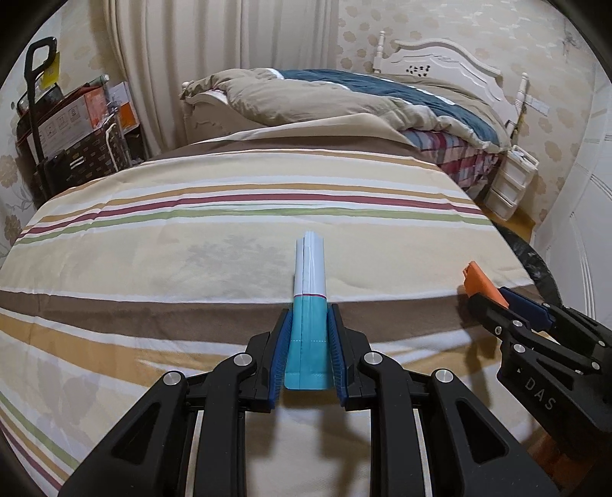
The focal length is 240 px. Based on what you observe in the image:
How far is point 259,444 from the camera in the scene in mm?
89

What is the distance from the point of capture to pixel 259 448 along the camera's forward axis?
88mm

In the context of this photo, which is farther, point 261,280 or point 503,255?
point 503,255

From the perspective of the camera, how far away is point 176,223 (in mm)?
195

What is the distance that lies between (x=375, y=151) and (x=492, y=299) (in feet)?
0.890

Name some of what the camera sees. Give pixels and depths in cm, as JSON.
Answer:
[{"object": "white-and-teal folded packet", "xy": [310, 306], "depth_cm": 11.9}]

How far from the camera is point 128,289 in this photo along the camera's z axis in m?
0.143

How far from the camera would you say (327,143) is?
0.317 meters

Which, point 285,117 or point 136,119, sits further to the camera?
point 136,119

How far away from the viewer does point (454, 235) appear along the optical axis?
205mm

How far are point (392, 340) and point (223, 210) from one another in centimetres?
18.0

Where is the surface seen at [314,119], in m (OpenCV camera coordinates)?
(0.013, -0.259, 0.389)

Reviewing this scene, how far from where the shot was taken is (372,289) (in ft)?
0.520

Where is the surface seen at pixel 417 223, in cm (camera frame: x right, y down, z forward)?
(10.9, -3.3, 21.2)

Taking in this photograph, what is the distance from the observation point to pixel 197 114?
1067 mm

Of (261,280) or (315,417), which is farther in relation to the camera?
(261,280)

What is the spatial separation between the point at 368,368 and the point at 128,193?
319 millimetres

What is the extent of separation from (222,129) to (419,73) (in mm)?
2012
